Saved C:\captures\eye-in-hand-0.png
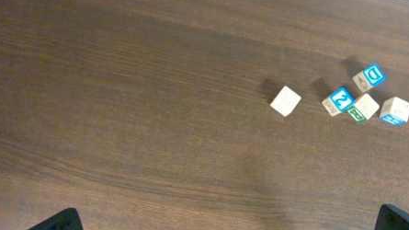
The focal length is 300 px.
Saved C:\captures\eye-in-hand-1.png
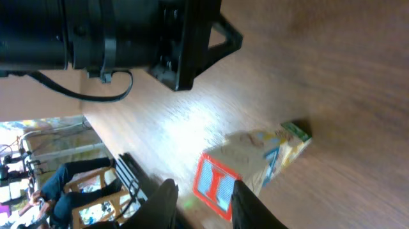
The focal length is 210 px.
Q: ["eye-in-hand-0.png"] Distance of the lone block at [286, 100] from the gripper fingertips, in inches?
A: Roughly 14.3 inches.
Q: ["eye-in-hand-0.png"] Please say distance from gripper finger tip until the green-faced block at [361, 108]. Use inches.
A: It's 16.3 inches.
